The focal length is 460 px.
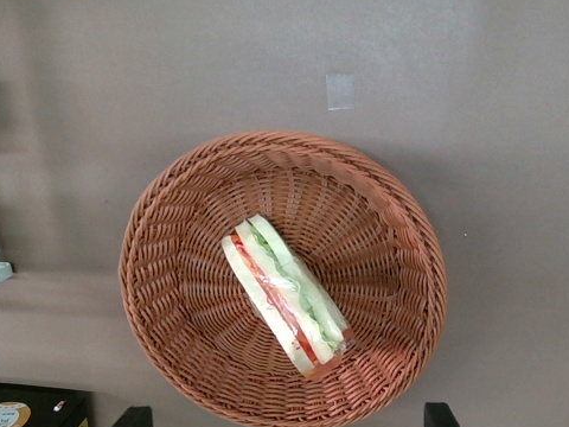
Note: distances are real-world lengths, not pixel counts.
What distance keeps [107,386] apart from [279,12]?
17.52 inches

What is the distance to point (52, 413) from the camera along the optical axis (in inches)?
19.93

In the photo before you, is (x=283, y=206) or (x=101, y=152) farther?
(x=101, y=152)

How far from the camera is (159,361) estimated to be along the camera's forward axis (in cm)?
44.8

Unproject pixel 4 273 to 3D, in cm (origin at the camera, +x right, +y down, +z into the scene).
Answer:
(-29.5, 6.4, 50.4)

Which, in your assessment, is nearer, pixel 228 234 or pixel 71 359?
pixel 228 234

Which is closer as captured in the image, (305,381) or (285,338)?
(285,338)

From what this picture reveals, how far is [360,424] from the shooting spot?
50.0cm

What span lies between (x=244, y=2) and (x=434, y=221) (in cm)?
26.0

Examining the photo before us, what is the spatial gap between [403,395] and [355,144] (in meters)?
0.277

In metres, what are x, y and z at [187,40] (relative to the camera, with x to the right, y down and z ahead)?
(-0.085, -0.154, 0.430)

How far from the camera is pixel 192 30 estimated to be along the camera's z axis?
16.80 inches

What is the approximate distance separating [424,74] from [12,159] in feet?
1.345

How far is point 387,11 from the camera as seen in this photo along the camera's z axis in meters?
0.396

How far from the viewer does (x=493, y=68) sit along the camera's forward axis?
0.392 metres

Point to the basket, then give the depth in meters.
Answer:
[176,307], 0.474 meters

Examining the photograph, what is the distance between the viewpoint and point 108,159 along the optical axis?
1.541 ft

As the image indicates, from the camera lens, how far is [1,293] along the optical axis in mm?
529
